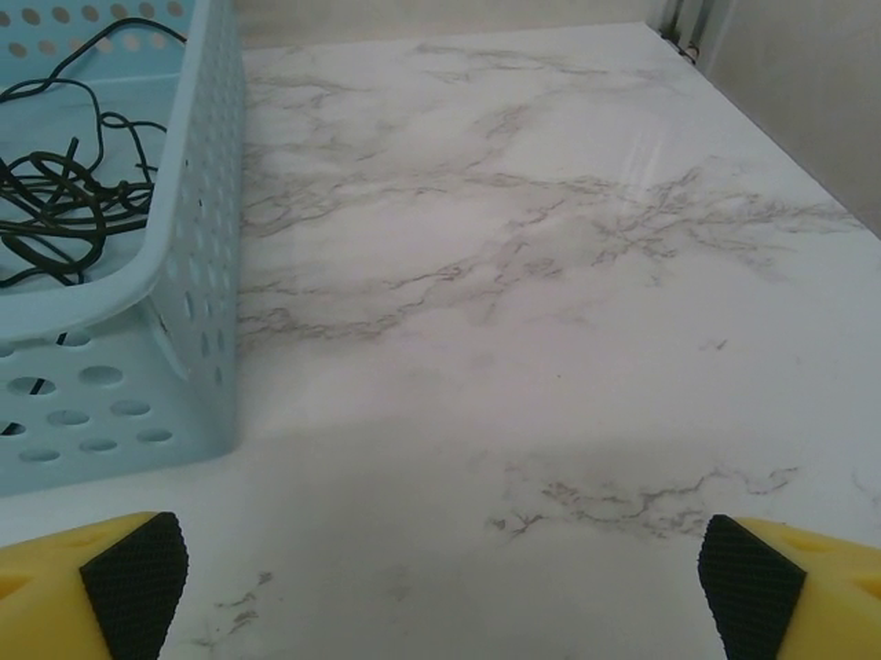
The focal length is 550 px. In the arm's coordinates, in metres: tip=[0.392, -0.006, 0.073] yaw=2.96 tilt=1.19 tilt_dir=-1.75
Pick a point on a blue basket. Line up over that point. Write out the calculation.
Blue basket: pixel (193, 275)
Spot straight below the gripper: (443, 632)
Error right in the picture ≈ -0.065 m
Error up in the picture ≈ 0.068 m
Picture right, in the arm's axes = (cos(yaw), sin(yaw)) = (cos(2.96), sin(2.96)) = (-0.984, 0.181)
Picture up, in the arm's axes = (-sin(yaw), cos(yaw)) = (-0.181, -0.984)
Move = error right × picture right + error up × picture up = -0.065 × (-0.984, 0.181) + 0.068 × (-0.181, -0.984) = (0.052, -0.079) m
Target = tip + move = (0.392, -0.006) + (0.052, -0.079) = (0.444, -0.085) m
Distance to move = √(0.052² + (-0.079)²) = 0.095 m
Lined up before moving (within 0.02 m)? 0.095 ≥ 0.02, so no
